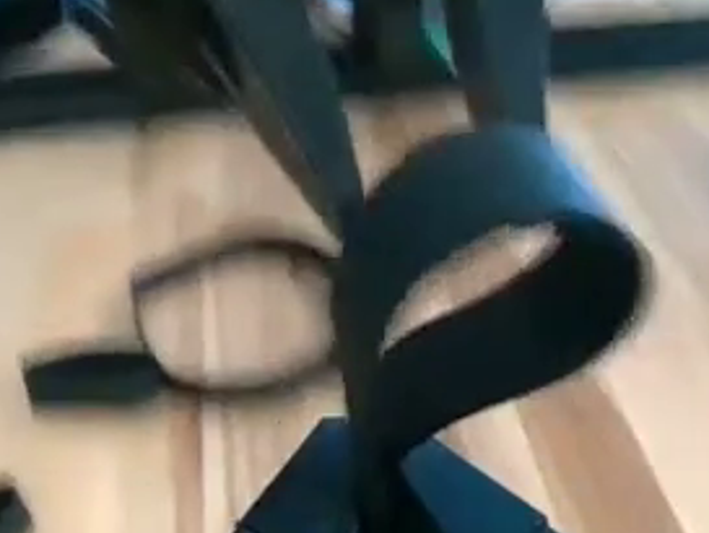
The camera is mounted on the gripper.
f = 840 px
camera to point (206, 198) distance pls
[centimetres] 48.9
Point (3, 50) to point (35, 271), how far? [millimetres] 278
